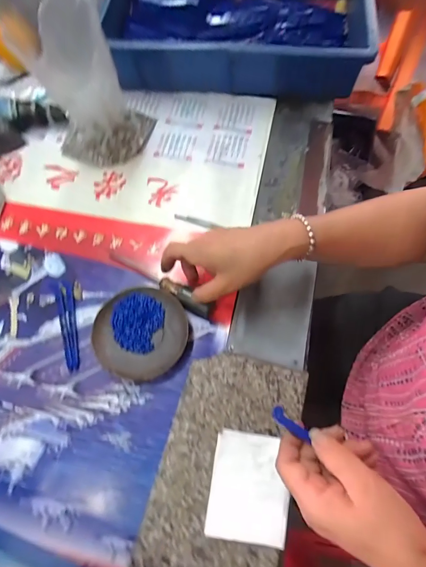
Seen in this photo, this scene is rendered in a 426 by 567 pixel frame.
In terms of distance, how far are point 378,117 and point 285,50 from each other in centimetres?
118.9

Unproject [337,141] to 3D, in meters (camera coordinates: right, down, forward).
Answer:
(0.512, -0.553, 1.335)

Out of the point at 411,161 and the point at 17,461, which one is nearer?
the point at 17,461

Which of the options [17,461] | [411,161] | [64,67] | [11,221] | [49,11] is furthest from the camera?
[411,161]

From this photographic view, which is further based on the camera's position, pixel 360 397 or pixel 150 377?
pixel 360 397

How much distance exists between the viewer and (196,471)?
29.5cm

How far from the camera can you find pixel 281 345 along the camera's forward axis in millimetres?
366

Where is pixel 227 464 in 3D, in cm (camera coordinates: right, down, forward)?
(1.5, 18.5, 29.1)

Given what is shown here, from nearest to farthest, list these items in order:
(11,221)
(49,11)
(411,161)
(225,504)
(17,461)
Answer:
(225,504) < (17,461) < (49,11) < (11,221) < (411,161)

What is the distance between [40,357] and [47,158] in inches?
12.81

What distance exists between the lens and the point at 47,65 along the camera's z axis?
1.376 ft

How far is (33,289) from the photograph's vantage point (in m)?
0.430

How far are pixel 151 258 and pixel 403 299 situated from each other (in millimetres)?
430

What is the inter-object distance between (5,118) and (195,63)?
30.7cm

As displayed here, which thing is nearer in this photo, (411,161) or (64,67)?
(64,67)

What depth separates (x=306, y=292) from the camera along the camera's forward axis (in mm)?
386

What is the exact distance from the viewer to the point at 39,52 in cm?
41.0

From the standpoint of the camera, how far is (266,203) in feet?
1.551

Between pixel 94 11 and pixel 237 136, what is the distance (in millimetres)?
229

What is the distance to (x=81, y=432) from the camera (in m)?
0.342

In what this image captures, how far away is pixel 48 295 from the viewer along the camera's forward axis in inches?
16.67

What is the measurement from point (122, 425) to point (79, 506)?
89 millimetres

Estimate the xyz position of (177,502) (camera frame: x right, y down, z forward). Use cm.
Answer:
(-3.5, 21.9, 28.3)
